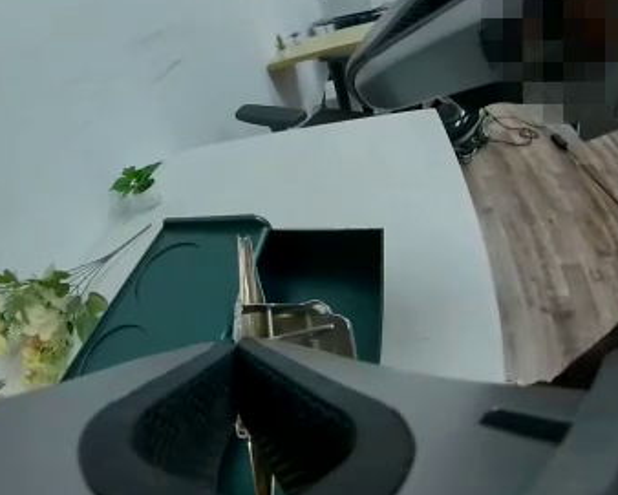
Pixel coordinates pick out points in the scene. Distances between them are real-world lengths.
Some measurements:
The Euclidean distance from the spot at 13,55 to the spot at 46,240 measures 13.1 in.
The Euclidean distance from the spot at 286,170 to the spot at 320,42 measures 46.3 in.
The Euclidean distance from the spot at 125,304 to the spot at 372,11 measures 96.6 in.
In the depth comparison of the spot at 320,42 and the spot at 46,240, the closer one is the spot at 46,240.
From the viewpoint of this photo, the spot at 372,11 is 66.9 in away.
